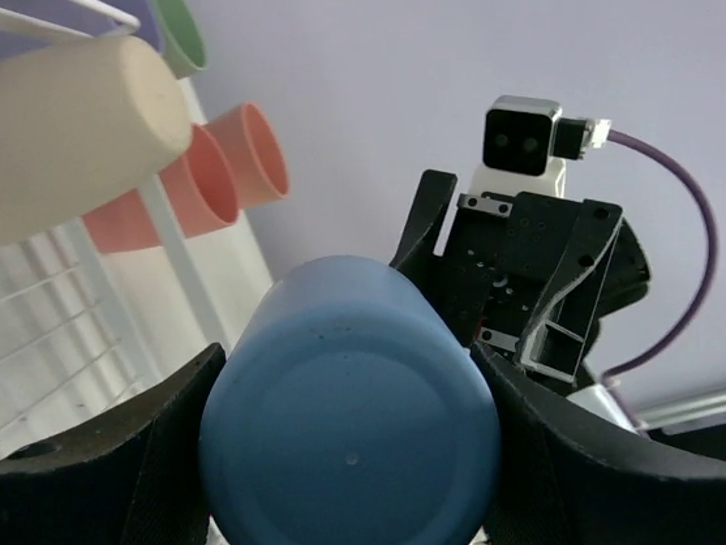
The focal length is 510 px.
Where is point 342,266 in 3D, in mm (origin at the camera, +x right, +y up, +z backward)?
(-6, 1, -137)

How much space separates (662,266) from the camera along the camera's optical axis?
0.748 metres

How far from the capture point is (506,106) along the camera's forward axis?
0.315m

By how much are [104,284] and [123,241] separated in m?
0.075

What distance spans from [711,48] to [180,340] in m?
0.737

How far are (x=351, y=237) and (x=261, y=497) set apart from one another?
70.1 centimetres

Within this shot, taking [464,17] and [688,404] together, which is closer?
[464,17]

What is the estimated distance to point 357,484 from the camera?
95 millimetres

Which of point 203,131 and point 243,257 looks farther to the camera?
point 243,257

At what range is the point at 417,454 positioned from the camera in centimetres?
9.5

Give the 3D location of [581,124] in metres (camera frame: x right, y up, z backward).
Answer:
(0.132, 0.089, -0.311)

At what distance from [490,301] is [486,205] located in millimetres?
61

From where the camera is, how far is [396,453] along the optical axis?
9.5cm

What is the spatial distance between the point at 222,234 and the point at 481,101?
1.308 ft

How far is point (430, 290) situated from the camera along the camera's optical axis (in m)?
0.317

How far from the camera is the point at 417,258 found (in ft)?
0.958

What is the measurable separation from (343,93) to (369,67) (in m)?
0.050

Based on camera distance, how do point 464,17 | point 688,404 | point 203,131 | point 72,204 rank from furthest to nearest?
point 688,404 > point 464,17 > point 203,131 > point 72,204

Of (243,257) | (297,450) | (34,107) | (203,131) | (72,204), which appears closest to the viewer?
(297,450)

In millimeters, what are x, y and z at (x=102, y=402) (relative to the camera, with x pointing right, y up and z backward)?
(-176, -88, -336)

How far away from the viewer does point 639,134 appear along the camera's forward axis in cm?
70.7

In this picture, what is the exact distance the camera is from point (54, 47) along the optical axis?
0.210m
